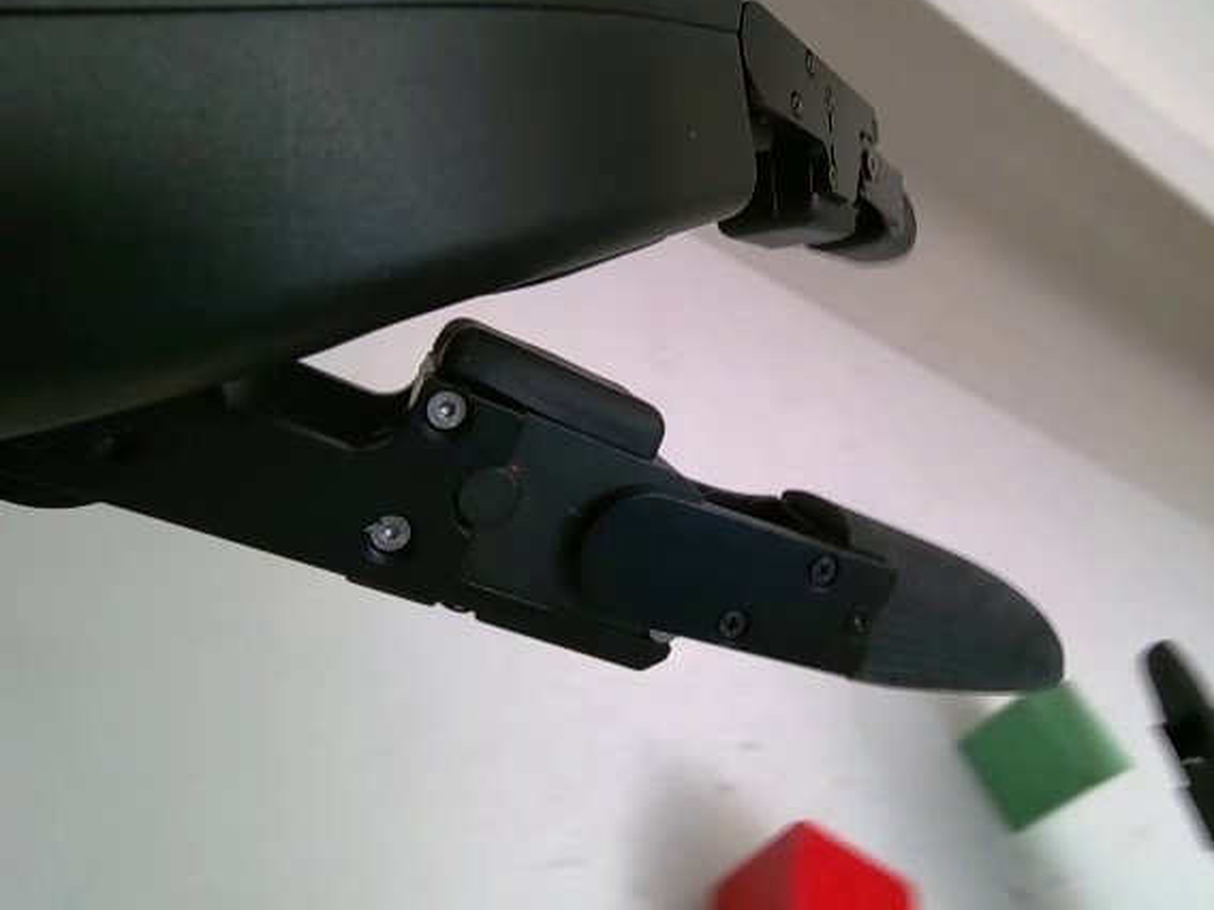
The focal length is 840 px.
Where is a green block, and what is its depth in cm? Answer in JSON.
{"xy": [1041, 757], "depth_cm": 34.4}
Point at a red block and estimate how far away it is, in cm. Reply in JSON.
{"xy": [815, 876], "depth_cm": 22.9}
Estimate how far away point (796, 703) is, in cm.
33.3
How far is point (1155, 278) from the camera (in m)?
0.561
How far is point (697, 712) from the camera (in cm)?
30.7
